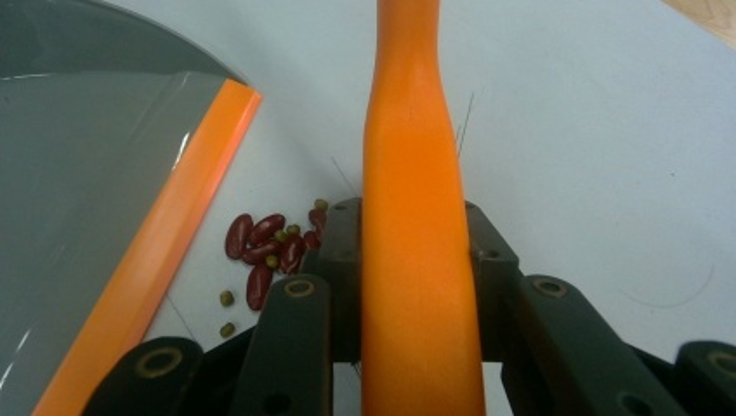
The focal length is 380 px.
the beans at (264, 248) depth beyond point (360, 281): 5.9 centimetres
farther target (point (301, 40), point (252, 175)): point (301, 40)
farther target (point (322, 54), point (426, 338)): point (322, 54)
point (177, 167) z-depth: 14.9 centimetres
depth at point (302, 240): 14.1 centimetres
